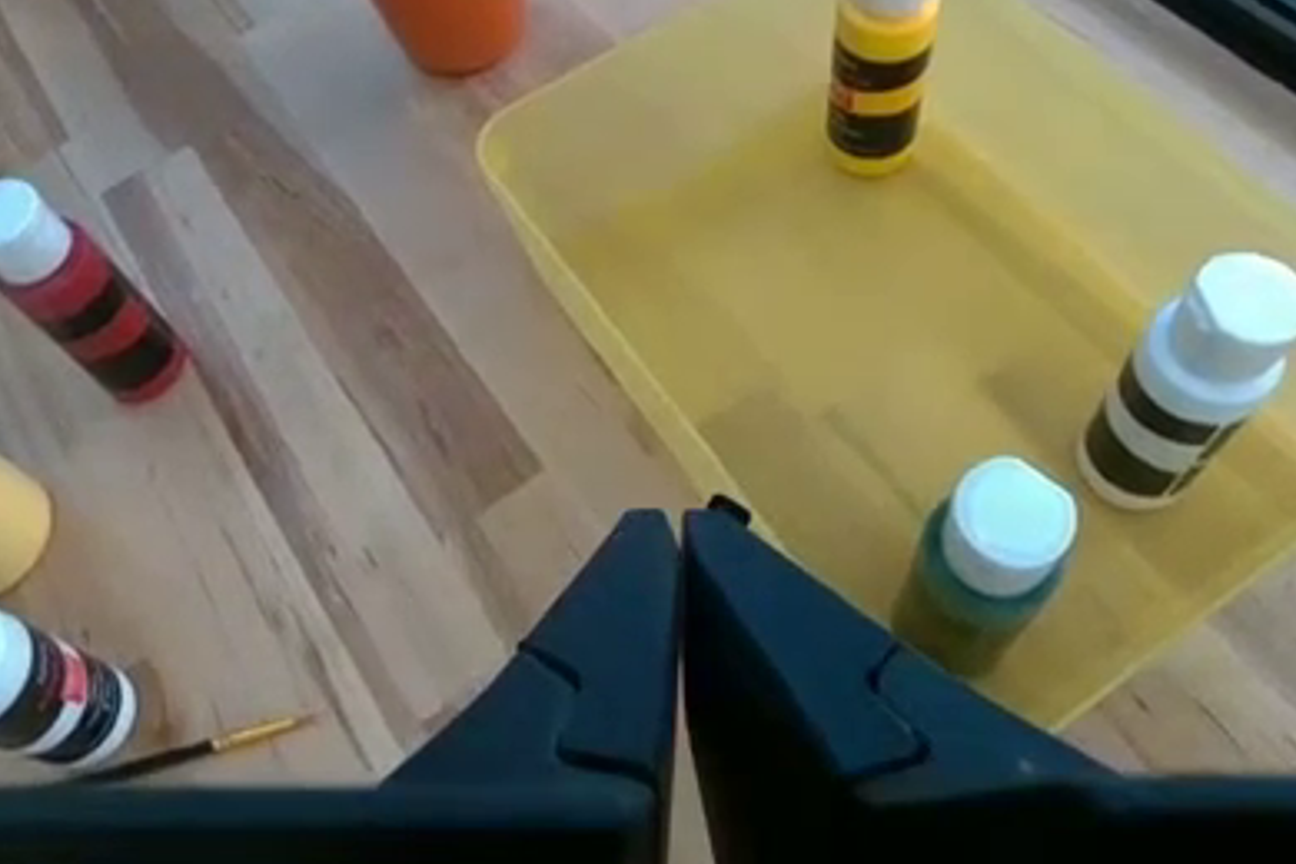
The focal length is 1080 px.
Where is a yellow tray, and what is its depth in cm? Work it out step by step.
Location: (855, 330)
Endpoints: (620, 49), (1269, 563)
Size in the image = √((1269 − 620)² + (563 − 49)²) = 828 px
True size ≈ 26.7 cm
Distance from the camera = focal length × true size / size in the image = 1080 × 26.7 / 828 = 34.8 cm
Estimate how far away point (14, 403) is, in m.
0.420
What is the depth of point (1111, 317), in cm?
37.5
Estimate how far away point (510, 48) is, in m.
0.473
